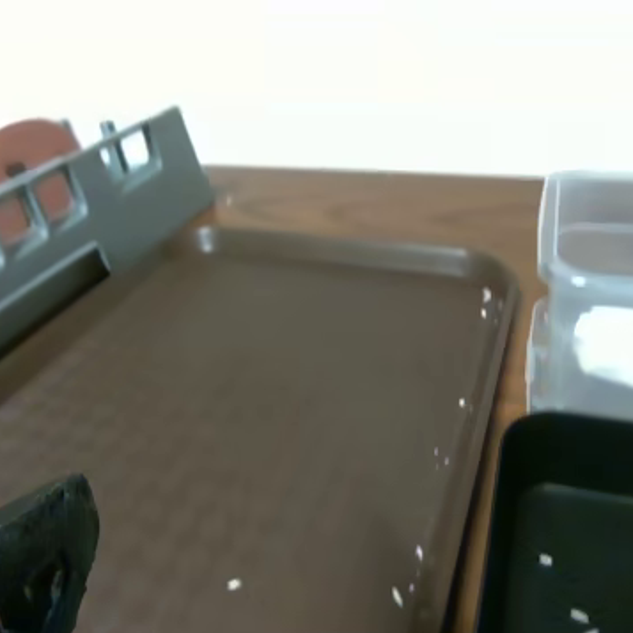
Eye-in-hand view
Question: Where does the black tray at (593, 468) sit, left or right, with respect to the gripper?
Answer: Right

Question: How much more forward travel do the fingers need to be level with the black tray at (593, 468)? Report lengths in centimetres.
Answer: 14.2cm

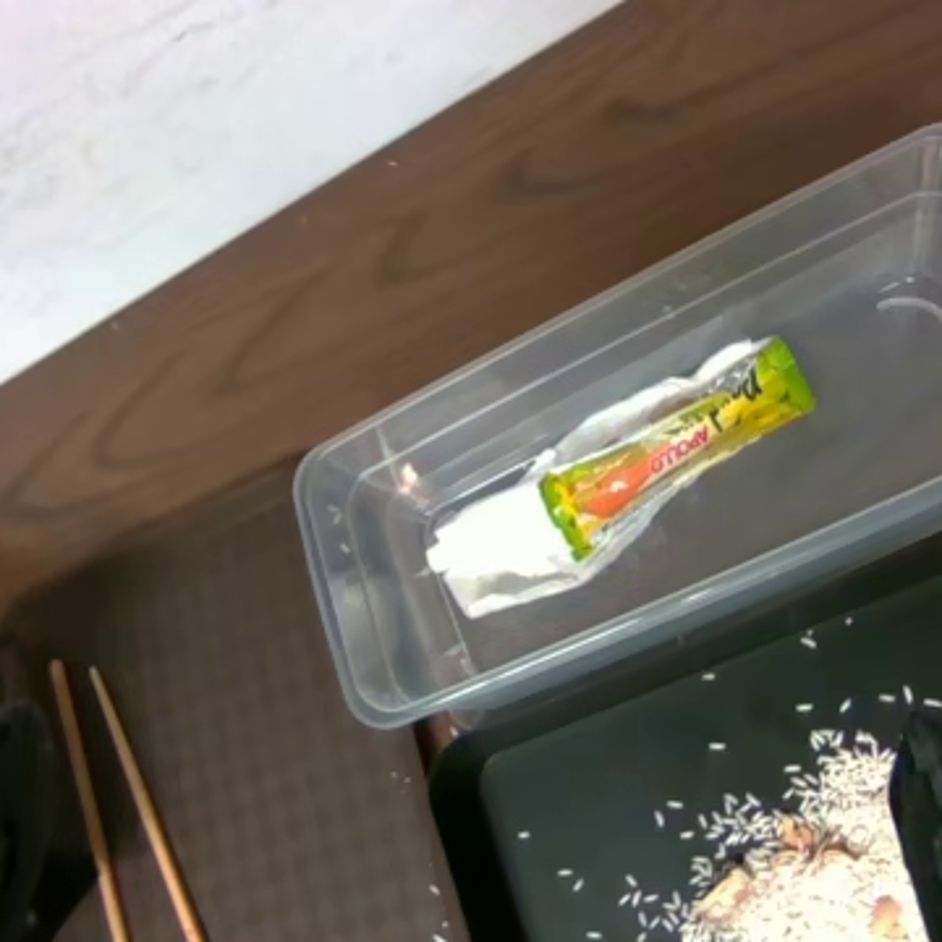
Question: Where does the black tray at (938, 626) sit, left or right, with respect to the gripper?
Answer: Right

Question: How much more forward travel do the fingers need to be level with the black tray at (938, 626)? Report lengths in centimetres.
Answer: 23.3cm

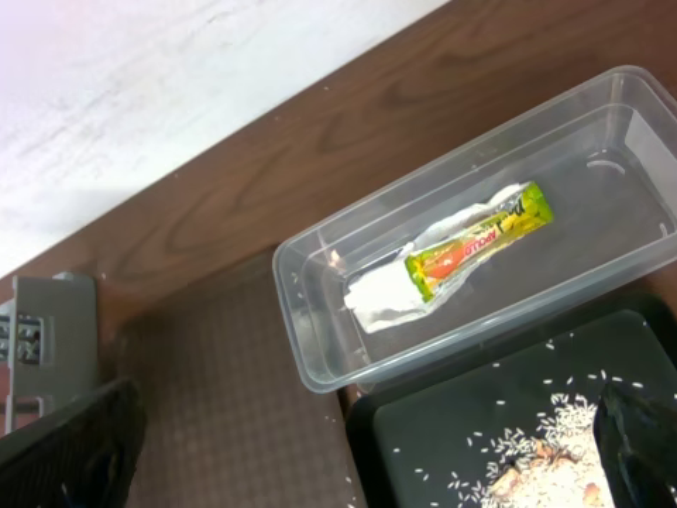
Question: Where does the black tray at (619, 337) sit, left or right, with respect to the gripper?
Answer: Right

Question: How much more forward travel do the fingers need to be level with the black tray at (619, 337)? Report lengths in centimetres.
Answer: 23.3cm

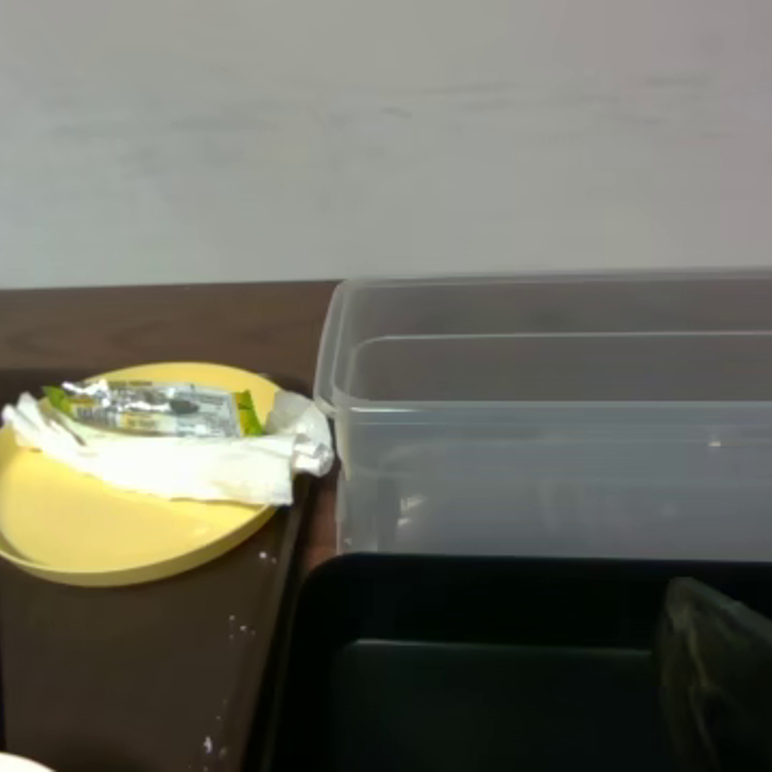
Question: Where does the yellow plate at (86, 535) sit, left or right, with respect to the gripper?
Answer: Left

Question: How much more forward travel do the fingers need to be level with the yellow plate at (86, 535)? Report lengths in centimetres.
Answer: 22.1cm

